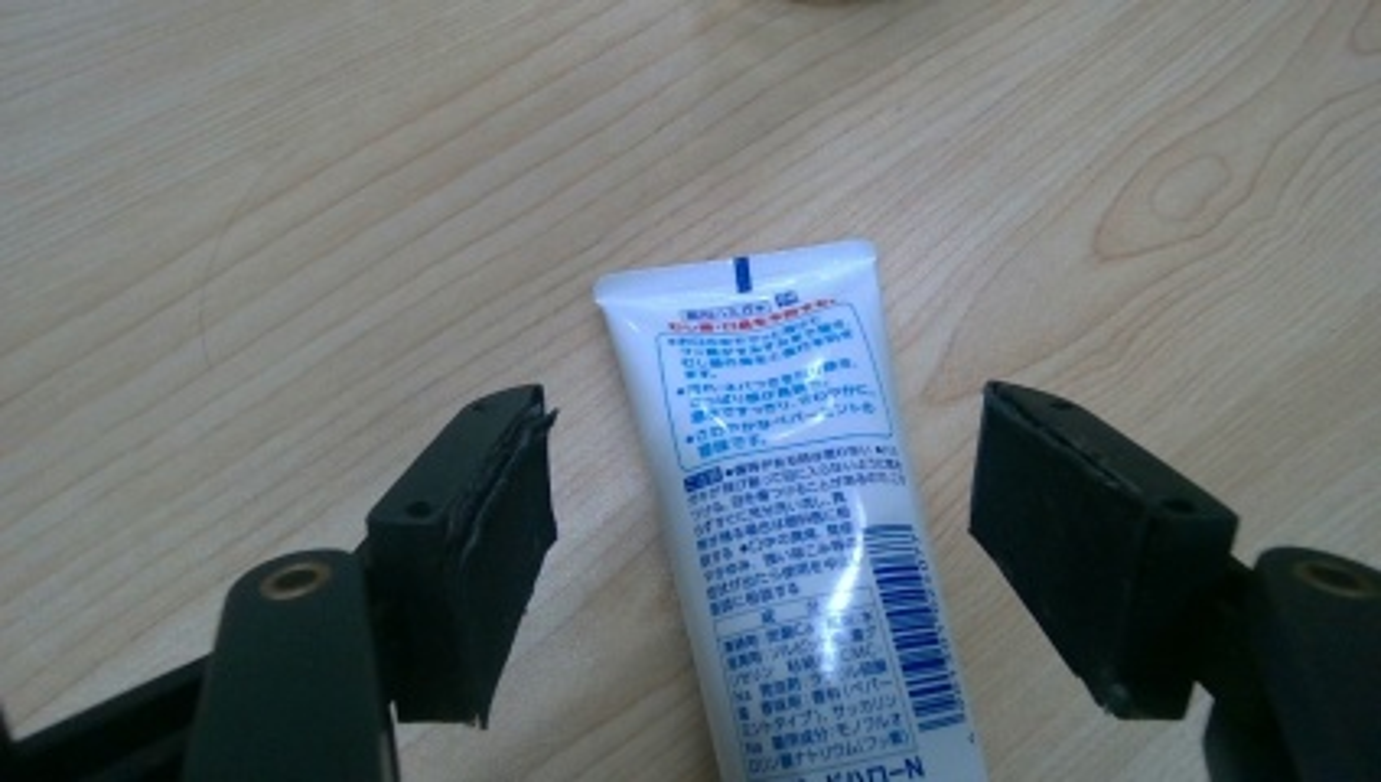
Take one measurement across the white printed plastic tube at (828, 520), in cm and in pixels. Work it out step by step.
Actual size ≈ 4.5 cm
Opposite edges: (673, 554), (918, 501)
Size in pixels = sqrt((918 - 673)^2 + (554 - 501)^2) = 251 px
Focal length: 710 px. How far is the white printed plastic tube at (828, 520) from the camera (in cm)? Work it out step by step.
Distance = focal length * actual size / size in pixels = 710 * 4.5 / 251 = 12.7 cm
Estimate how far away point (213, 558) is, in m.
0.14
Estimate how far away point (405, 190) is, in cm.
17.1
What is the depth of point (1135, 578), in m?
0.07
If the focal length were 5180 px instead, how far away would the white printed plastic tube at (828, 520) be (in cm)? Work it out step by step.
Distance = focal length * actual size / size in pixels = 5180 * 4.5 / 251 = 92.9 cm
